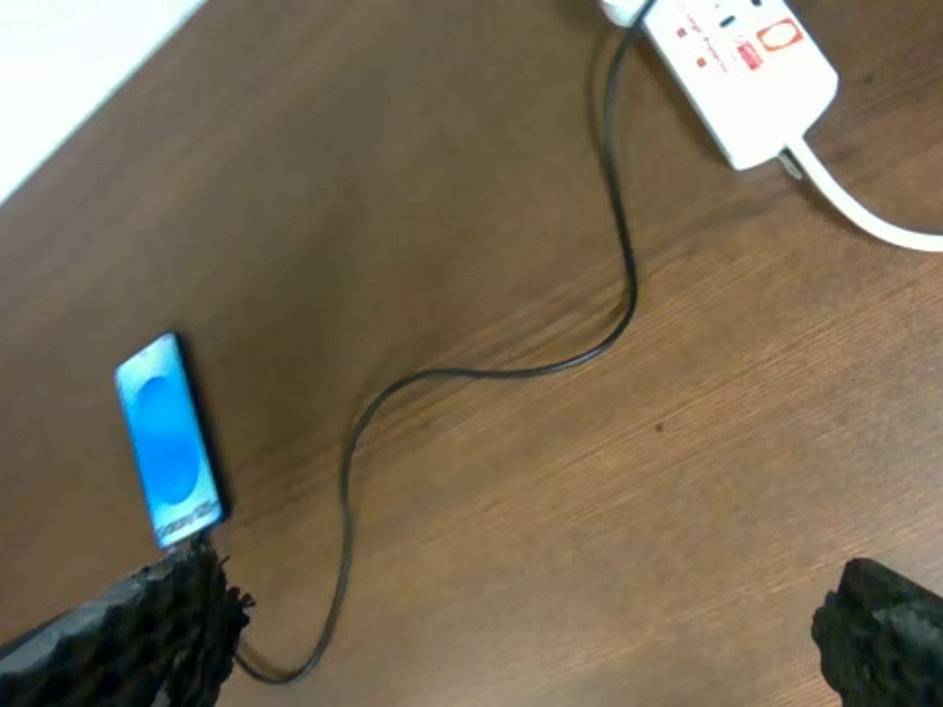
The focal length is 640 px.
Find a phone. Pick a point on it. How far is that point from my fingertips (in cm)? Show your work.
Where the fingertips would meet: pixel (533, 585), depth ≈ 9.5 cm
Phone: pixel (154, 381), depth ≈ 50.4 cm
Ahead = object depth - fingertip depth = 50.4 - 9.5 = 40.9 cm
Right of the fingertips ≈ -30.3 cm
Down from the fingertips ≈ -1.1 cm
Distance = √(ahead² + right² + down²) = √(40.9² + (-30.3)² + (-1.1)²) = 50.9 cm
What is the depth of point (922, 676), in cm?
7.3
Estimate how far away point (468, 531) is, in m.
0.398
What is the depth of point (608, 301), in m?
0.379
